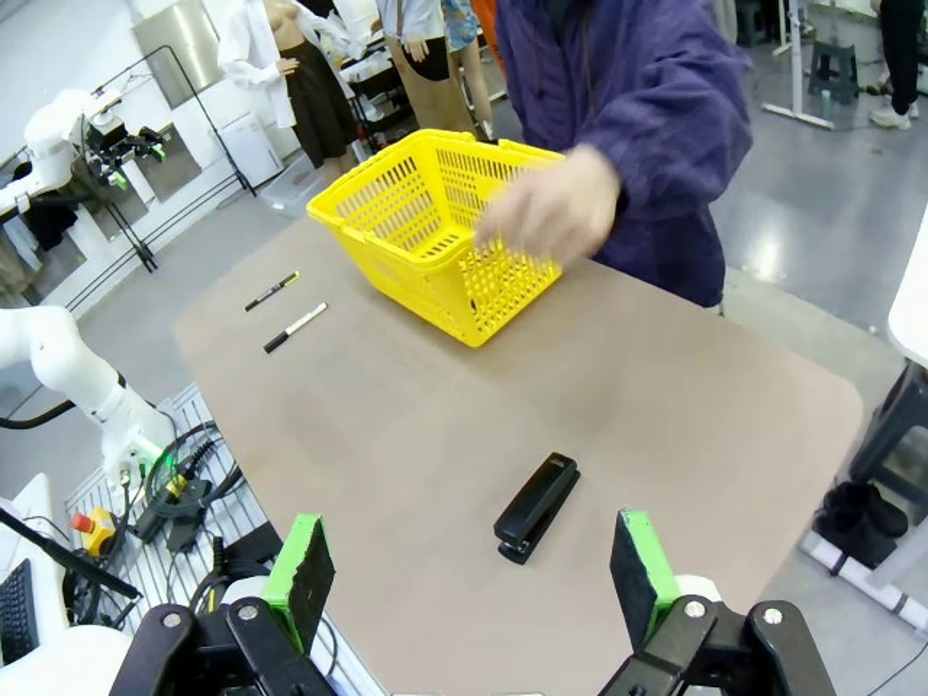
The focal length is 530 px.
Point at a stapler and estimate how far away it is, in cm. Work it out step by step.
Location: (535, 508)
Opposite edges: (503, 554), (565, 456)
Span in pixels = sqrt((565 - 503)^2 + (554 - 456)^2) = 116 px
Physical span ≈ 12.0 cm
Depth = focal length * physical span / span in pixels = 530 * 12.0 / 116 = 54.8 cm
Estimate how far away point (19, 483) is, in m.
2.393
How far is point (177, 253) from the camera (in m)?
3.642
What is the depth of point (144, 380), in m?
2.590
